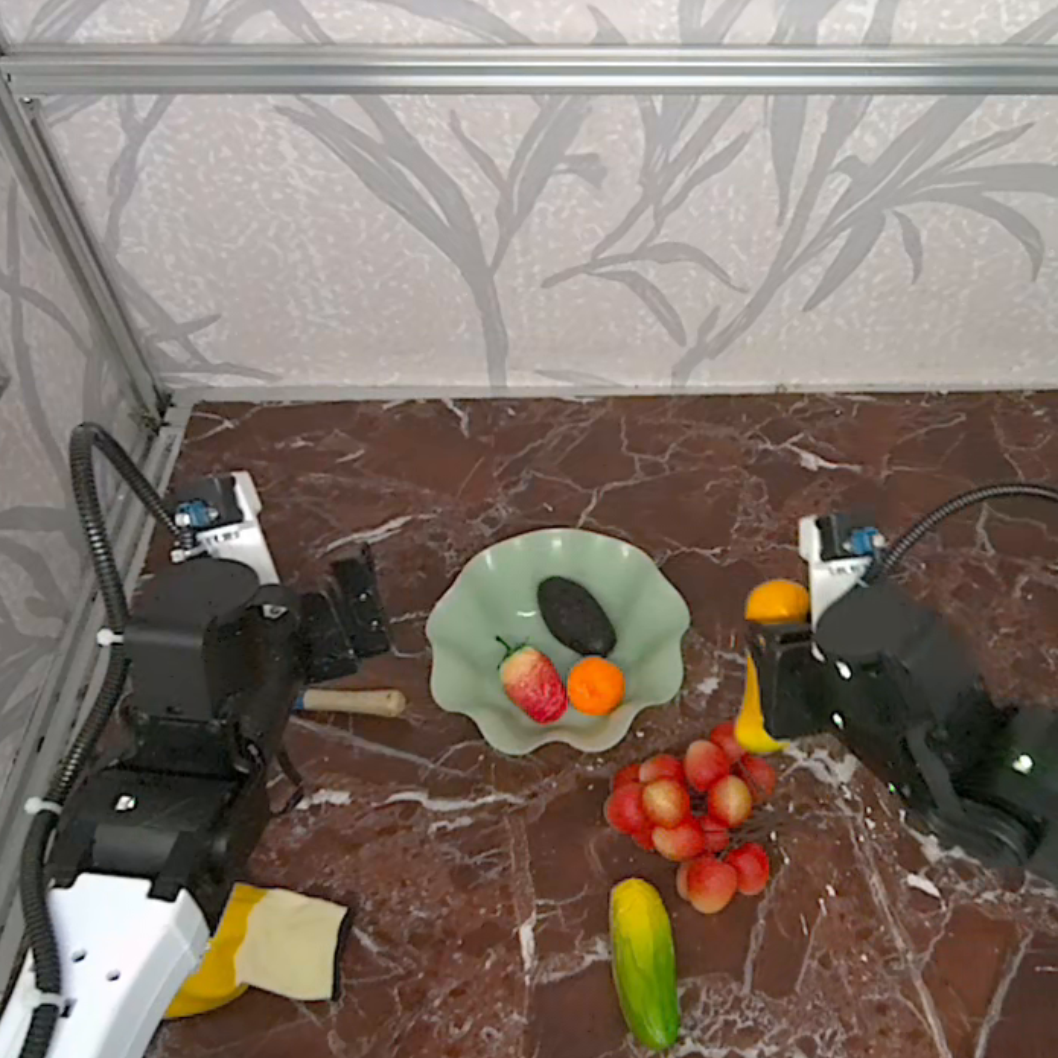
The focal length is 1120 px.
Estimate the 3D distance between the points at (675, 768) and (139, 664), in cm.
46.9
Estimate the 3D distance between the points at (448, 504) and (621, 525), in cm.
18.0
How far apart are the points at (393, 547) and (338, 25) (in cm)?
47.9
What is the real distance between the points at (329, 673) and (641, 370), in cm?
64.9
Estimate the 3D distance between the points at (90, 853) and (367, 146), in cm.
71.5
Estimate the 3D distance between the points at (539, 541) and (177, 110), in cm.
50.6
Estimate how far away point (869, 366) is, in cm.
125.7
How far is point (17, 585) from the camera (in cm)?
103.6
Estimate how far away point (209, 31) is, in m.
0.95
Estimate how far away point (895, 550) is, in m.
0.67
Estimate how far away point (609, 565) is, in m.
1.03
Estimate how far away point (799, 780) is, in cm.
95.2
